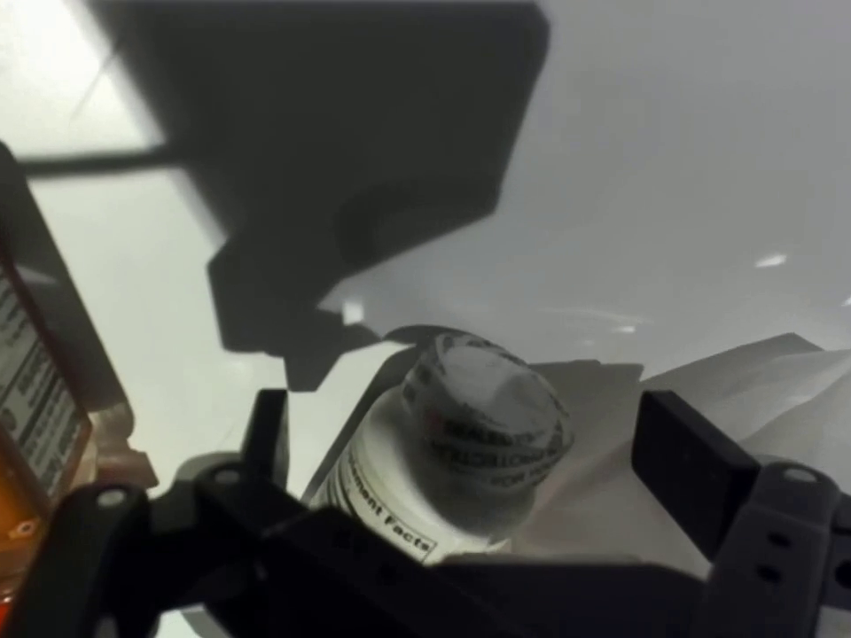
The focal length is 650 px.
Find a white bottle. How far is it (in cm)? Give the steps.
Pixel: (464, 435)
Edge pixels: (373, 404), (531, 505)
Apparent size = √((531 − 373)² + (505 − 404)²) = 188 px
True size ≈ 4.3 cm
Depth = focal length × true size ÷ apparent size = 650 × 4.3 ÷ 188 = 14.9 cm
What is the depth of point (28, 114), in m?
0.133
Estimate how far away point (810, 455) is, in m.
0.191
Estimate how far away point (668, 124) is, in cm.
14.4
